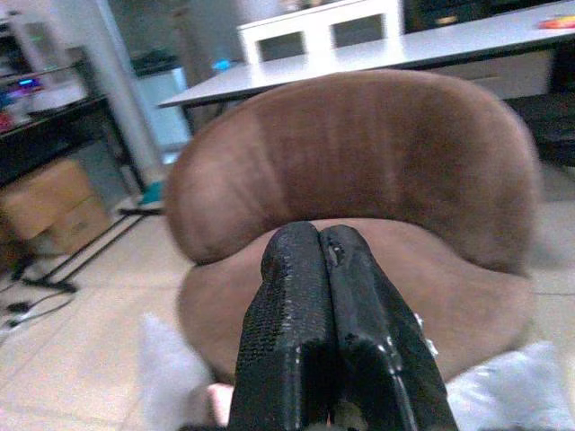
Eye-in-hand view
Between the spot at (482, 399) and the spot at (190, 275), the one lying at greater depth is the spot at (190, 275).
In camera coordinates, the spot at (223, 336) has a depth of 73.5 centimetres.
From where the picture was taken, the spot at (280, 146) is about 99.8 centimetres away.
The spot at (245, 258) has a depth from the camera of 93.8 centimetres.
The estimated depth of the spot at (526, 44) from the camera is 93.7 centimetres.
